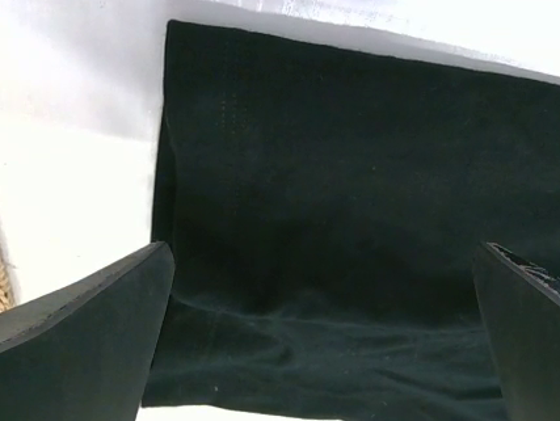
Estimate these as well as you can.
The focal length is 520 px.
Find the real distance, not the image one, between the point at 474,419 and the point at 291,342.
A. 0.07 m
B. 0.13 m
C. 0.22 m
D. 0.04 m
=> B.
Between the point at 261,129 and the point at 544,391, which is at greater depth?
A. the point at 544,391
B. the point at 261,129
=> B.
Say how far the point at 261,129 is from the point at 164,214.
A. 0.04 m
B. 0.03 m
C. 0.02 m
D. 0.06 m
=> D.
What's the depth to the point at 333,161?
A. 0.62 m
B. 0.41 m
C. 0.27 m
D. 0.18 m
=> D.
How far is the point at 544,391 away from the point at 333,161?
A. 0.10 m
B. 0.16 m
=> A.
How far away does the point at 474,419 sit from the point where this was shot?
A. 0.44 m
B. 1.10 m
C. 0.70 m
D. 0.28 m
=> D.
